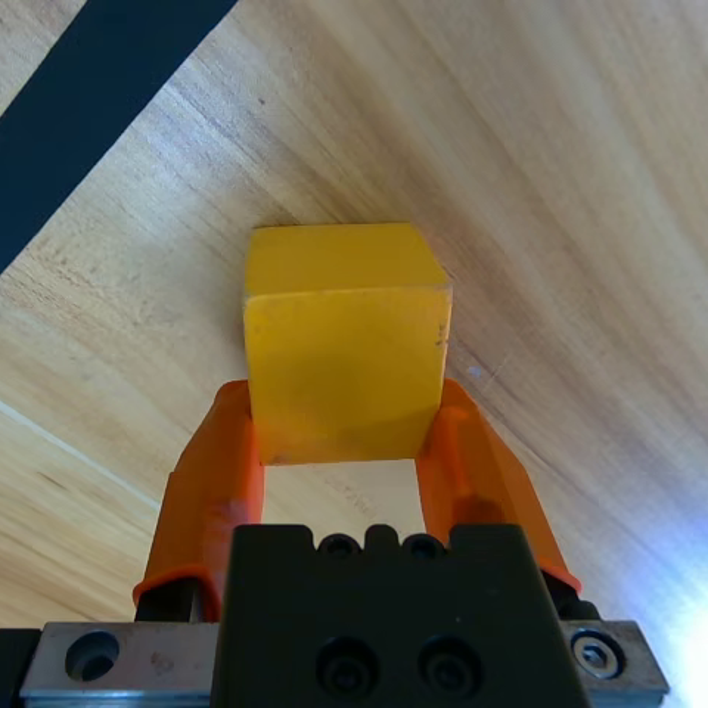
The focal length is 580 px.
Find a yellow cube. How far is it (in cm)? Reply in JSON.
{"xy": [347, 303], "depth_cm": 10.8}
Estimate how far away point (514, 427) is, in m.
0.17
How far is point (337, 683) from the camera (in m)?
0.07
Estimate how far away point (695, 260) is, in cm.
14.6
